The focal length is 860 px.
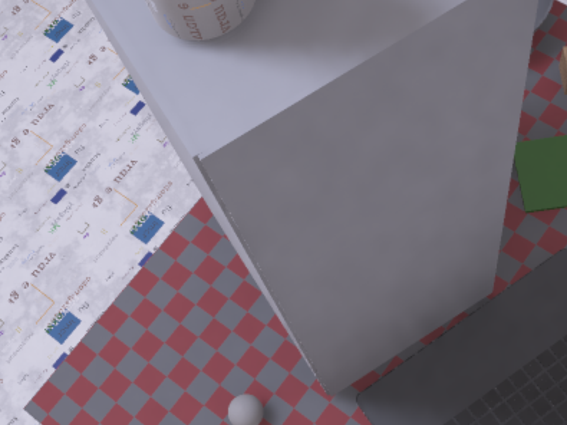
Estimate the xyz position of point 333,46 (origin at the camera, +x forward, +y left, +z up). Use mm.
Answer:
(476, -28, 91)

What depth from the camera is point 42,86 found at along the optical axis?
240.3 centimetres

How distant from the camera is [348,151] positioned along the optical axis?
1.770 feet

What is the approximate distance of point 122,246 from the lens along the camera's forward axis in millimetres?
2160

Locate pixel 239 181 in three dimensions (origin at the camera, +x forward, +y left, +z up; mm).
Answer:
(499, 25, 18)

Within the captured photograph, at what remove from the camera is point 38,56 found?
244.9 cm

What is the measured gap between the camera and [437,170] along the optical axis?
25.01 inches

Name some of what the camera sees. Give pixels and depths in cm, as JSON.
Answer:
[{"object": "ball", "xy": [246, 412], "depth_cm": 95.2}]

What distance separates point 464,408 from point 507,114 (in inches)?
16.87

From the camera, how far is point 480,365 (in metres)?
0.955

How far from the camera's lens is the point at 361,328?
32.98 inches

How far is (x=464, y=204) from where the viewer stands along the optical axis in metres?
0.722
